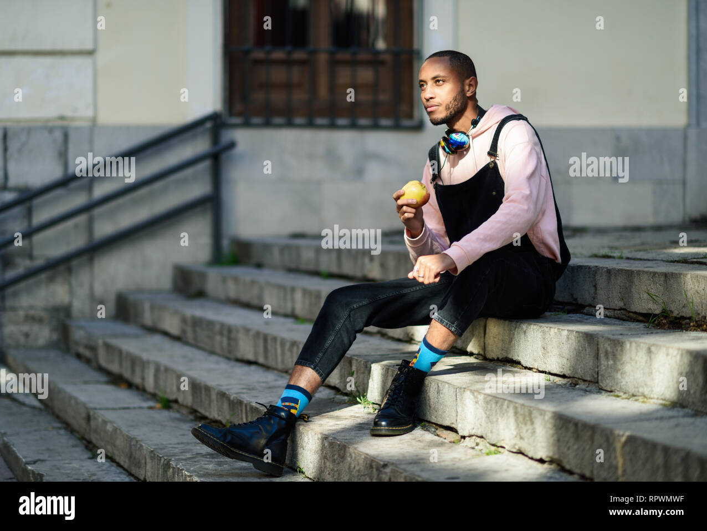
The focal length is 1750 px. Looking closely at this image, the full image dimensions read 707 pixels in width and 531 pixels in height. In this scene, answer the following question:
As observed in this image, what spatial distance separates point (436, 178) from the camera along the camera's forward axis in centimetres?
817

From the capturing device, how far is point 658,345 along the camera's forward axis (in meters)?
6.22

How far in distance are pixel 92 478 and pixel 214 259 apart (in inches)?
258

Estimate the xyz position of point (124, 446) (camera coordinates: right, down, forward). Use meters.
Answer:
(-1.16, 0.92, 8.86)

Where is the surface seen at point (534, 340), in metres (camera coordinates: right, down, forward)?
(0.78, 0.32, 7.48)

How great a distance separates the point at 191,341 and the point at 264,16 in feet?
13.3

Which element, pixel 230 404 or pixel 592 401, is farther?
pixel 230 404

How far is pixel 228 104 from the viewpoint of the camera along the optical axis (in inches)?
597

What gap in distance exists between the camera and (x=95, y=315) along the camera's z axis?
1468 cm

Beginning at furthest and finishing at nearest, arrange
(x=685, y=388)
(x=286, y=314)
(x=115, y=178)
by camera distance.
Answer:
(x=115, y=178) → (x=286, y=314) → (x=685, y=388)

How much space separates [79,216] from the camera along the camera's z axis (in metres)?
14.5

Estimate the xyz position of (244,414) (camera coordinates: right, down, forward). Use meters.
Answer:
(-0.53, 0.72, 8.44)

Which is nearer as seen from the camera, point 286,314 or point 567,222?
point 286,314

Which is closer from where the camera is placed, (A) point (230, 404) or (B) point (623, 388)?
(B) point (623, 388)

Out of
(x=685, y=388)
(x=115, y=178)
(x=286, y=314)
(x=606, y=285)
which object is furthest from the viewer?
(x=115, y=178)

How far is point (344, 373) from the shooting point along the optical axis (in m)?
8.62

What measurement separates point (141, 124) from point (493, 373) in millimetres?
7736

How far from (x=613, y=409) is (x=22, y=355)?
8.26m

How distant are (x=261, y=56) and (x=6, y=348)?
3391 mm

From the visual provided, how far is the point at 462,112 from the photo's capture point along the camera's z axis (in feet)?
25.7

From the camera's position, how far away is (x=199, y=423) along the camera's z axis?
30.9ft

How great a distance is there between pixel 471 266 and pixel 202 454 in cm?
170

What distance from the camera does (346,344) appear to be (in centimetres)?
740
